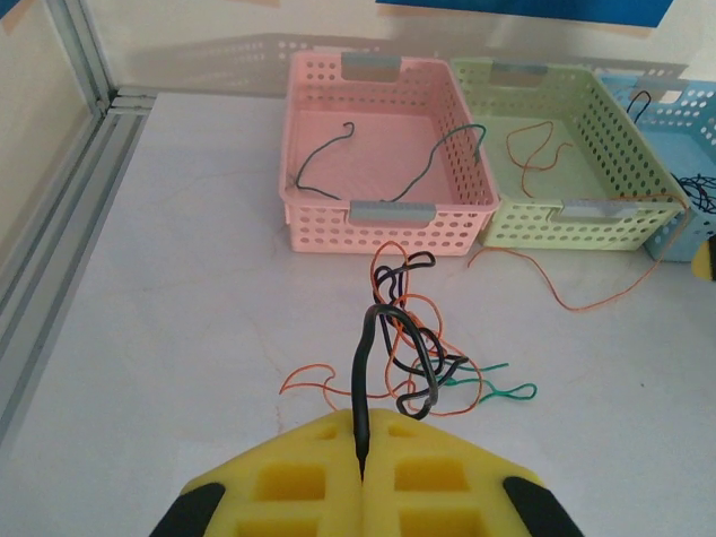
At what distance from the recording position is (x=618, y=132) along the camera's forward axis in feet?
1.836

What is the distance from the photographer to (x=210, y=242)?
1.531 ft

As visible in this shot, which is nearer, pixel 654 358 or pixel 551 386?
pixel 551 386

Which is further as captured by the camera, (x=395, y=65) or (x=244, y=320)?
(x=395, y=65)

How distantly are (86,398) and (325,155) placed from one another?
374 mm

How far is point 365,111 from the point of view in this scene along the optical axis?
0.635m

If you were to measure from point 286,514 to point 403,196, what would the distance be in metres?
0.492

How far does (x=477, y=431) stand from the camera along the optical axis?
0.366m

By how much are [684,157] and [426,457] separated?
0.771 m

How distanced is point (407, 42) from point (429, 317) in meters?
0.427

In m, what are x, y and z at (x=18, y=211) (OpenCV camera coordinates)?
(-0.381, -0.063, 0.493)

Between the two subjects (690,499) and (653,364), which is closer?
(690,499)

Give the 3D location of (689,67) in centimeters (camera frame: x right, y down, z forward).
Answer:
(52.3, -31.7, 69.4)

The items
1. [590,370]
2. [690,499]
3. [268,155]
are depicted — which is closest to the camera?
[690,499]

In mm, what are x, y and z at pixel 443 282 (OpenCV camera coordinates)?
(89, 14, 463)

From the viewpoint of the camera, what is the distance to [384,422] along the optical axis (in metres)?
0.084

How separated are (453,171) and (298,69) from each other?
24.2 cm

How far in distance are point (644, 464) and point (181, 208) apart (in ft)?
1.661

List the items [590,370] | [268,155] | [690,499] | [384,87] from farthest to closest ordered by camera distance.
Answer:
[384,87] → [268,155] → [590,370] → [690,499]

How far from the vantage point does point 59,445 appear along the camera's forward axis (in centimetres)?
32.8

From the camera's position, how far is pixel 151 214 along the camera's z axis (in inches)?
19.00

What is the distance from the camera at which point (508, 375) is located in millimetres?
402

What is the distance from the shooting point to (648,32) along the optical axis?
25.51 inches
